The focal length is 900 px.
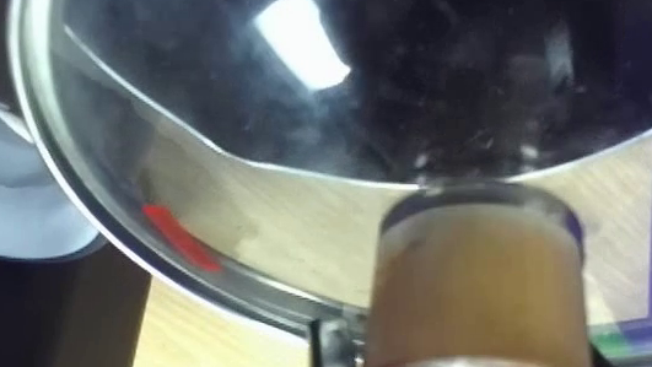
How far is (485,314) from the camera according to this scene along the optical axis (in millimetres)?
139

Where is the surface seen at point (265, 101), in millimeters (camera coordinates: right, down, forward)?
(-10, -14, 154)

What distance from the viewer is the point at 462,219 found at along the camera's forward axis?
0.504 ft

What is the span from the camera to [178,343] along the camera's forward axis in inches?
19.74

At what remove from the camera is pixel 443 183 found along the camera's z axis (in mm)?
160

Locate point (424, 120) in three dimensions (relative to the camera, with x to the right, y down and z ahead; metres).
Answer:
(0.016, -0.010, 0.153)

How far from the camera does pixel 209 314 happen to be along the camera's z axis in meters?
0.472

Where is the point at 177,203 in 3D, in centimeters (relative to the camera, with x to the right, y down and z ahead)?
(-2.9, 0.4, 17.2)

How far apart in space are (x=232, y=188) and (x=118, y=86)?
29 millimetres

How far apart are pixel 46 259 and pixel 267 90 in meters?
0.177

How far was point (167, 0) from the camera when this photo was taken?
0.141 m

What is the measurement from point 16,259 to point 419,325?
0.206 meters

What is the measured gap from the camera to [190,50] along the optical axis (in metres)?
0.148

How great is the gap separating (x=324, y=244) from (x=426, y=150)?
0.031 metres

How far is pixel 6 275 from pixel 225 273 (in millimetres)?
162

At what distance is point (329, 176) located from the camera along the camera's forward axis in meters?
0.163

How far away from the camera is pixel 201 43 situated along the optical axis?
0.147 m

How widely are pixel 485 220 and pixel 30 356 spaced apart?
7.88 inches
